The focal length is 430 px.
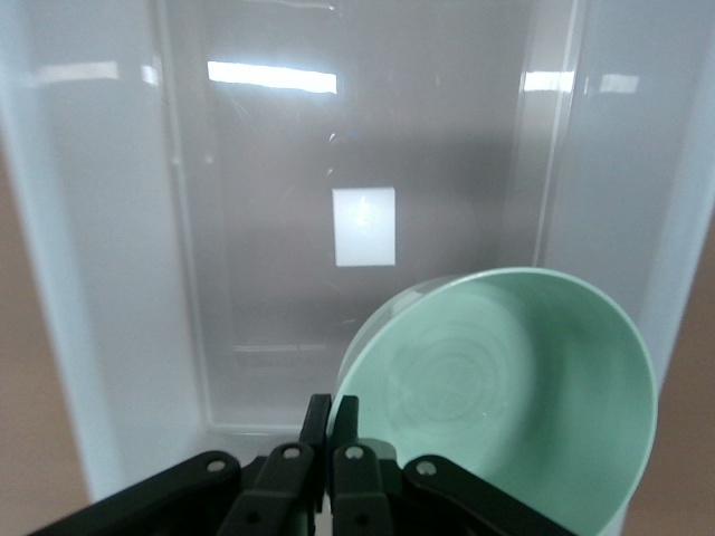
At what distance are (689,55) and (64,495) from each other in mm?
490

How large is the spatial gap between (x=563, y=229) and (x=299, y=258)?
156mm

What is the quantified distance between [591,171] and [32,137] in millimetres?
260

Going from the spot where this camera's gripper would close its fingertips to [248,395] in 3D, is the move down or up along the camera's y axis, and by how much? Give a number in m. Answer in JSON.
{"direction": "down", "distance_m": 0.021}

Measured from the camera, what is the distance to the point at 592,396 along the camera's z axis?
178 millimetres

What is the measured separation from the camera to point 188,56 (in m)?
0.224

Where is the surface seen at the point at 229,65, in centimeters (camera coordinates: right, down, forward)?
(-6.9, -10.9, 22.5)

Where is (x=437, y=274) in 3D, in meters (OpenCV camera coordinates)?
(0.046, 0.001, 0.263)

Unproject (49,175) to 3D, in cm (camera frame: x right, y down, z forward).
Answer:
(-11.5, -3.6, 15.9)

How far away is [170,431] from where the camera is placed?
0.813 feet

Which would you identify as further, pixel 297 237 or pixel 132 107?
pixel 297 237

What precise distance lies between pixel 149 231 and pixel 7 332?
0.143m

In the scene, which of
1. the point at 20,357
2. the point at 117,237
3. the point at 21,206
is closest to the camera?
the point at 117,237

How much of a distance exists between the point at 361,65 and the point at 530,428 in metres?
0.198

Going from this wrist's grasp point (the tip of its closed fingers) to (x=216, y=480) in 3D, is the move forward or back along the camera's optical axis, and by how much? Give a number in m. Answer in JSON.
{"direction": "back", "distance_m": 0.060}

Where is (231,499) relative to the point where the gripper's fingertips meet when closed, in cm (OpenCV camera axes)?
(-2.2, -0.5, -5.7)

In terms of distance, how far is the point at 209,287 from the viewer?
0.872ft

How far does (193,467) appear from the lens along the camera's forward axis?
0.109 metres

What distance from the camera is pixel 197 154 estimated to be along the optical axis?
0.788 ft

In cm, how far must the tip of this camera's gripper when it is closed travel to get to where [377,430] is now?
4.6

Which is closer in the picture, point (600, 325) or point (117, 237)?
point (600, 325)

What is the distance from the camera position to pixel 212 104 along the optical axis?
232 millimetres

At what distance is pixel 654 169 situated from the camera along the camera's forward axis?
0.791 ft

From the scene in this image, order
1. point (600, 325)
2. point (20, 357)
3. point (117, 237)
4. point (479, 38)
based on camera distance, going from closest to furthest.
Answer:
point (600, 325), point (117, 237), point (479, 38), point (20, 357)

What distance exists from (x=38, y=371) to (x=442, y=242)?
0.278 m

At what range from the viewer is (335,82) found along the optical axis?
8.96 inches

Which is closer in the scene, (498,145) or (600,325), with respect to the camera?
(600,325)
